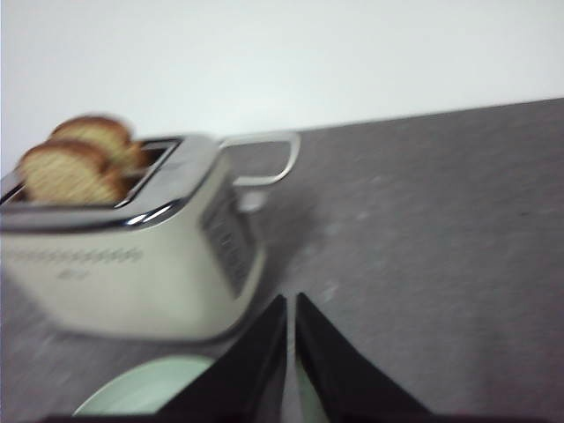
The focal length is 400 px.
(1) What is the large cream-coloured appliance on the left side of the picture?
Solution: A toaster
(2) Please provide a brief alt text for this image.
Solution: Toaster holding bread on a dark surface
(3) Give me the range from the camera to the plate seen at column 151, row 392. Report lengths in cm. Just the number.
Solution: 38
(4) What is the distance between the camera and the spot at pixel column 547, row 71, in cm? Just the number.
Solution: 62
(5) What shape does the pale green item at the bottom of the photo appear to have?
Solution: It appears to be round, with a curved edge.
